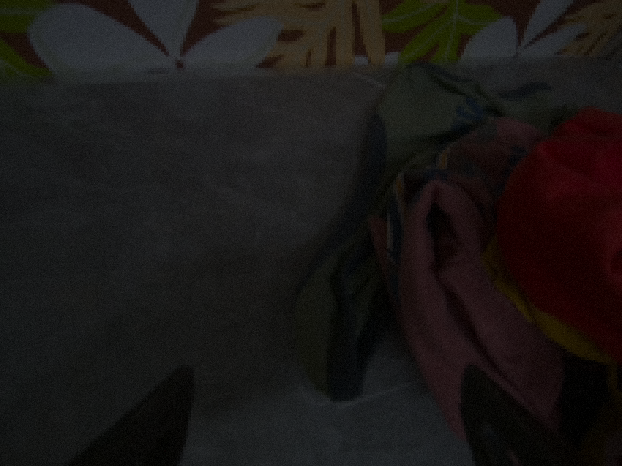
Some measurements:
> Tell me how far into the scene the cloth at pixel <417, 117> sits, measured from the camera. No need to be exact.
29 centimeters.
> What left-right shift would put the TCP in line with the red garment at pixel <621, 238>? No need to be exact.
Right by 10 centimeters.
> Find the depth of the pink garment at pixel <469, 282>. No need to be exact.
16 centimeters.
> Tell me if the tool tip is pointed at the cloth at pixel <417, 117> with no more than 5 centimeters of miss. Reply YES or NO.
NO.
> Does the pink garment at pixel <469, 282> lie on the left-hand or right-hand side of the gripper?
Right.
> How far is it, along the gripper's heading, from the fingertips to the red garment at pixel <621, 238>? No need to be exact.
2 centimeters.
